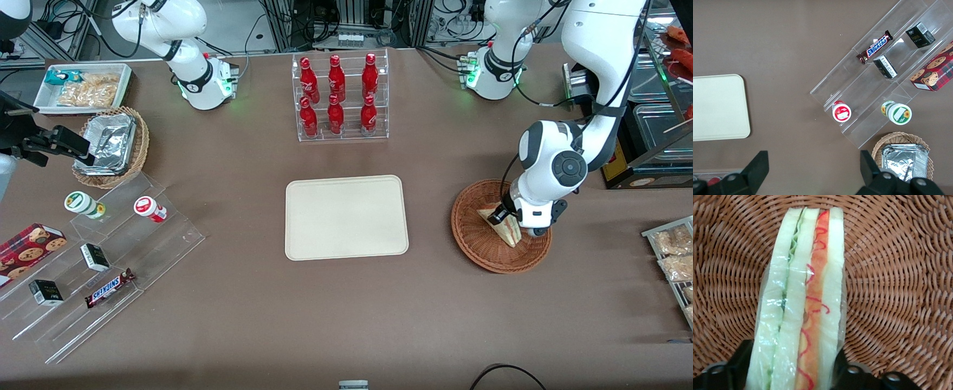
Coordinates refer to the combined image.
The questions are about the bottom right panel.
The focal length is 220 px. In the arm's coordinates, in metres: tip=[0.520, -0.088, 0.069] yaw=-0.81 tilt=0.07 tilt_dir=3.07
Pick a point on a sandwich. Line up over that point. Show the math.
Sandwich: at (801, 311)
Going straight down, the gripper lands at: (793, 349)
Gap right in the image ≈ 0.010 m
Gap up in the image ≈ 0.041 m
Image right, in the arm's axes = (cos(yaw), sin(yaw)) = (cos(-0.81), sin(-0.81)) = (0.689, -0.724)
Image up, in the arm's axes = (-sin(yaw), cos(yaw)) = (0.724, 0.689)
Move = gap right · image right + gap up · image up = 0.010 · (0.689, -0.724) + 0.041 · (0.724, 0.689) = (0.037, 0.021) m
Target = tip + move = (0.520, -0.088) + (0.037, 0.021) = (0.557, -0.067) m
Distance to move = √(0.037² + 0.021²) = 0.043 m
Lined up before moving (within 0.02 m)? 0.043 ≥ 0.02, so no
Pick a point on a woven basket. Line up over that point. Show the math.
Woven basket: at (696, 255)
Going straight down, the gripper lands at: (793, 349)
Gap right in the image ≈ -0.097 m
Gap up in the image ≈ 0.068 m
Image right, in the arm's axes = (cos(yaw), sin(yaw)) = (cos(-0.81), sin(-0.81)) = (0.689, -0.724)
Image up, in the arm's axes = (-sin(yaw), cos(yaw)) = (0.724, 0.689)
Move = gap right · image right + gap up · image up = -0.097 · (0.689, -0.724) + 0.068 · (0.724, 0.689) = (-0.018, 0.117) m
Target = tip + move = (0.520, -0.088) + (-0.018, 0.117) = (0.502, 0.029) m
Distance to move = √((-0.018)² + 0.117²) = 0.118 m
Lined up before moving (within 0.02 m)? 0.118 ≥ 0.02, so no
